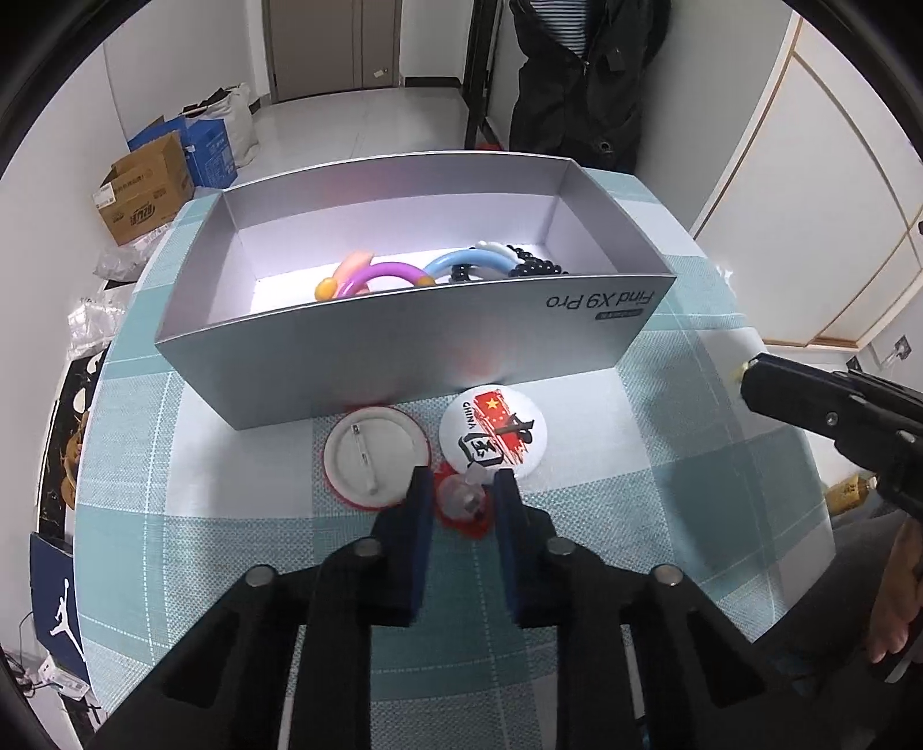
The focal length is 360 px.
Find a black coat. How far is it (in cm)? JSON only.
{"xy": [578, 108], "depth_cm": 34.2}
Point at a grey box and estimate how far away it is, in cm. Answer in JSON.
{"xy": [270, 355], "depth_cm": 9.8}
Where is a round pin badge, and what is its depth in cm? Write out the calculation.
Position in the image: (495, 428)
Edges: (440, 426), (547, 435)
Size in the image = √((547 − 440)² + (435 − 426)²) = 107 px
Real size ≈ 4.2 cm
Depth = focal length × real size / size in the image = 360 × 4.2 / 107 = 14.1 cm
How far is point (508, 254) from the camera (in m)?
0.16
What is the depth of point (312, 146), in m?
1.09
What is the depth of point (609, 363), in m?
0.16
